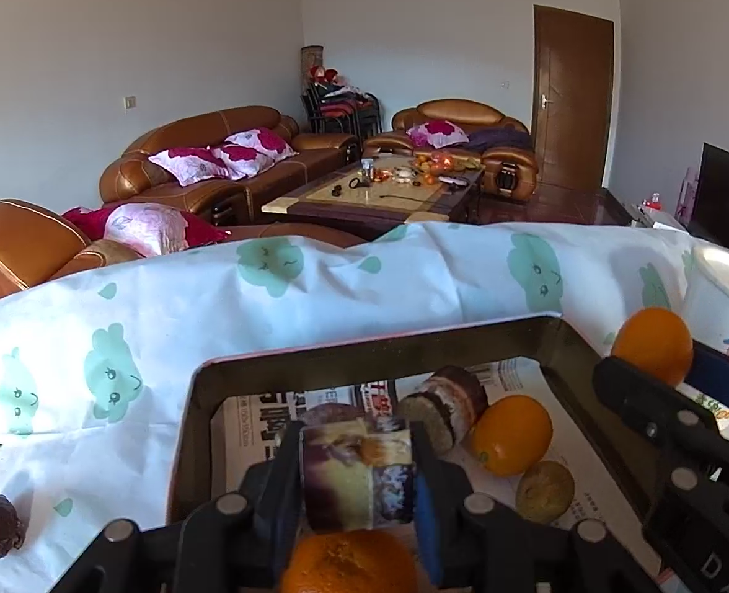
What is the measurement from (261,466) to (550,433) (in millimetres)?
131

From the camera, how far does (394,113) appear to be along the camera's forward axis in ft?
13.027

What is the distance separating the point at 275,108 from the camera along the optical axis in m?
3.607

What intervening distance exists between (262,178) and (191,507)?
245.3 cm

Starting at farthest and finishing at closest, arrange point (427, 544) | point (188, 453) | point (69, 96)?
point (69, 96), point (188, 453), point (427, 544)

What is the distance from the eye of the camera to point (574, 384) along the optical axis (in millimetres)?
190

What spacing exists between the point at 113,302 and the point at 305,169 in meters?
2.649

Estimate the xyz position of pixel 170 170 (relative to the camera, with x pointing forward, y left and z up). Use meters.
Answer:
(2.023, 1.175, 0.799)

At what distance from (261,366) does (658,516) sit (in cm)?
16.8

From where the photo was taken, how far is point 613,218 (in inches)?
122.10

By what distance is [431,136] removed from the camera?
3.184 m

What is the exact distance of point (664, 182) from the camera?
7.127ft

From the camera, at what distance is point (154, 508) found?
0.141 meters

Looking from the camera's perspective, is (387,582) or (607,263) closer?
(387,582)

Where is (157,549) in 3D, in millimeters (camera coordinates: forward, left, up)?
(61, 46, -55)

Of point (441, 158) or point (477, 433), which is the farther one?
point (441, 158)

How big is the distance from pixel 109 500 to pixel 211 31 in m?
3.659

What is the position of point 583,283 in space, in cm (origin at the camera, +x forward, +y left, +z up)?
(24.2, -15.8, 1.3)

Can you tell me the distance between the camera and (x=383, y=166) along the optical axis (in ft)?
6.713

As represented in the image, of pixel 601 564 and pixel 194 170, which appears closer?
pixel 601 564

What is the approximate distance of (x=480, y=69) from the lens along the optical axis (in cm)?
343.7

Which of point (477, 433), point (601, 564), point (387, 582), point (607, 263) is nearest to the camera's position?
point (601, 564)

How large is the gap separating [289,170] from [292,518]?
2.685 meters
